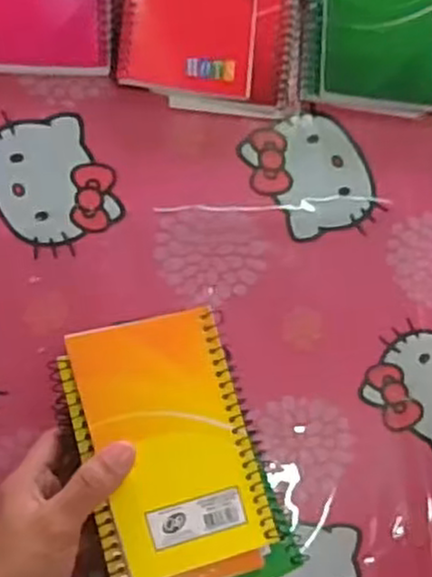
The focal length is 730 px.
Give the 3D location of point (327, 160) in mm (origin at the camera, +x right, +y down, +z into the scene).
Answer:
(70, -77, 490)

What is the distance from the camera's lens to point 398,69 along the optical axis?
0.505 metres

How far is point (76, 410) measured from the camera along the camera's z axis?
36.6 centimetres

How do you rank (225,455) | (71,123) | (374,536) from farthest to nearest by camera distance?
(71,123)
(374,536)
(225,455)

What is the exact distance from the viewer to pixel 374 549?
42.4cm

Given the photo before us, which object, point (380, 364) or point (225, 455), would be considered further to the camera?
point (380, 364)

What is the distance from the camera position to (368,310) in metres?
0.468

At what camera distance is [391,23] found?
50.8 cm

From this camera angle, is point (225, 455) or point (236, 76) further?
point (236, 76)

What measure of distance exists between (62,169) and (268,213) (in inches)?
5.11

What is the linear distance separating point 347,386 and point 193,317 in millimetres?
119

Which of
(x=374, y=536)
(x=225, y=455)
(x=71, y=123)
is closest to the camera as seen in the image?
(x=225, y=455)

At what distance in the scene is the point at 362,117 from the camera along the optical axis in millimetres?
498

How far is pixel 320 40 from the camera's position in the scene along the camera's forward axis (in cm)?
50.4

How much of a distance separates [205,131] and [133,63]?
0.193 feet

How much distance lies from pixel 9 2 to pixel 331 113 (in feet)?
0.691

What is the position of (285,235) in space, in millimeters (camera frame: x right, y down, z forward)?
(44, -31, 475)

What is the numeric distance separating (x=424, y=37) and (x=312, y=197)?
0.124 metres

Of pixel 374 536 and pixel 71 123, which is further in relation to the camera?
pixel 71 123

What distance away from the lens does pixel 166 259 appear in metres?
0.461

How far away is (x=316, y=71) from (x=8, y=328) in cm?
25.3

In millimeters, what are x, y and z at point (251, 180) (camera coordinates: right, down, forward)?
(22, -65, 483)

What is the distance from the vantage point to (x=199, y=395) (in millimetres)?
382
